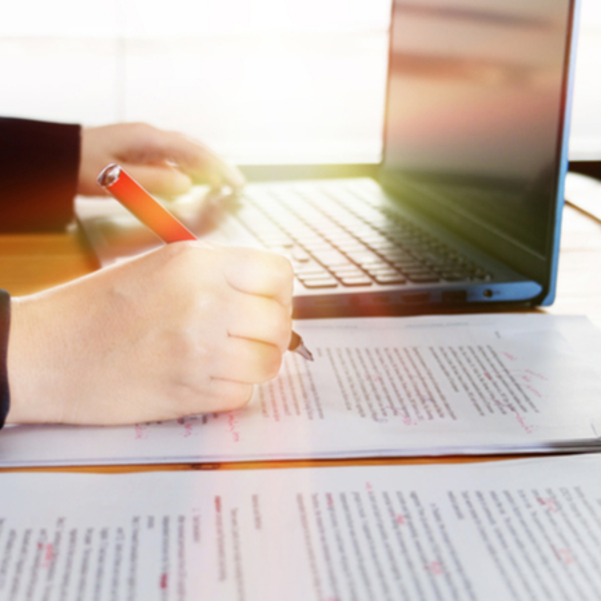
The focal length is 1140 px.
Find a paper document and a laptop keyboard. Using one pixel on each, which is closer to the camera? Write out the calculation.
Paper document: at (367, 399), depth ≈ 42.6 cm
Laptop keyboard: at (349, 239), depth ≈ 61.2 cm
Comparison: 42.6 < 61.2
Closer: paper document
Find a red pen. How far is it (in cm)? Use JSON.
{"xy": [160, 219], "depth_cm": 44.8}
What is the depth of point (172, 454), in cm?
38.5
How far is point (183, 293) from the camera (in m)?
0.407
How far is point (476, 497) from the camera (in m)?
0.360
